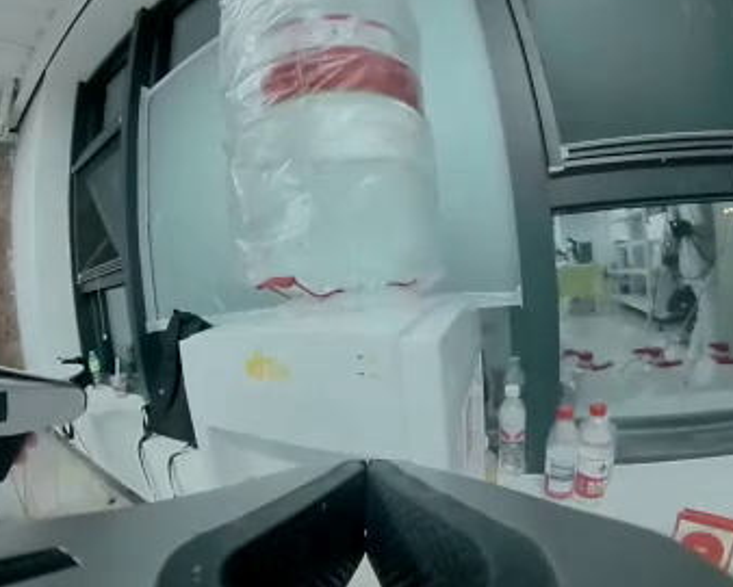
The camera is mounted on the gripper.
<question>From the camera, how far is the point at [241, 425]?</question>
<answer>31.0 centimeters</answer>
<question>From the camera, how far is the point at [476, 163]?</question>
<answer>76.8 centimeters</answer>
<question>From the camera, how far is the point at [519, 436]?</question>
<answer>67.9 centimeters</answer>
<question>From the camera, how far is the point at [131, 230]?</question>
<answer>141.1 centimeters</answer>
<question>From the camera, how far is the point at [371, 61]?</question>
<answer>30.4 centimeters</answer>
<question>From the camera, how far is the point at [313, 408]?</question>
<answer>26.9 centimeters</answer>
